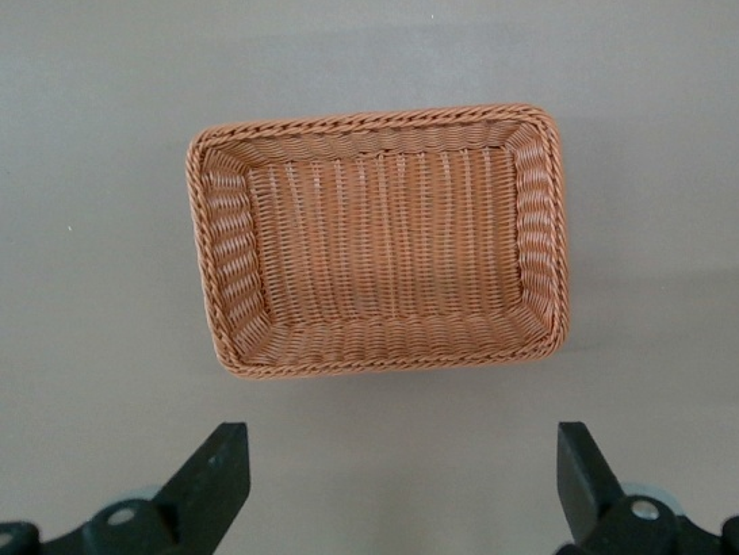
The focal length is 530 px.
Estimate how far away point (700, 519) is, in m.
0.604
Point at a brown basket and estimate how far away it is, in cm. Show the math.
Location: (368, 240)
Edge pixels: (200, 253), (563, 230)
Size in pixels = sqrt((563 - 200)**2 + (253 - 230)**2) = 364 px
Actual size ~ 33.8 cm
Distance = focal length * actual size / size in pixels = 530 * 33.8 / 364 = 49.2 cm
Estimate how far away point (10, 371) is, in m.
0.570
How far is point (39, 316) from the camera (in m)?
0.561
